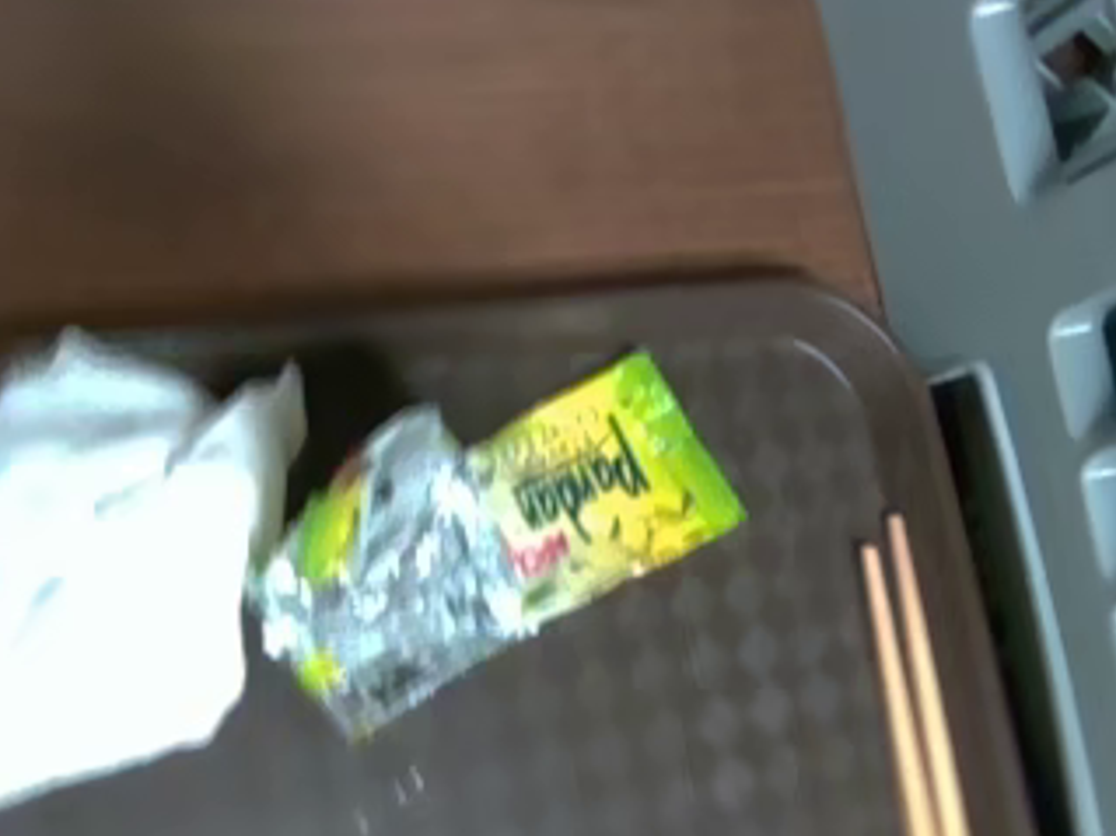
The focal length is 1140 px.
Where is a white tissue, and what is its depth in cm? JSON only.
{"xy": [50, 662], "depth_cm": 25.8}
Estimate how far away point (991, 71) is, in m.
0.320
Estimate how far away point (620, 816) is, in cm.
31.0
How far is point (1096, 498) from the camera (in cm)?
30.7
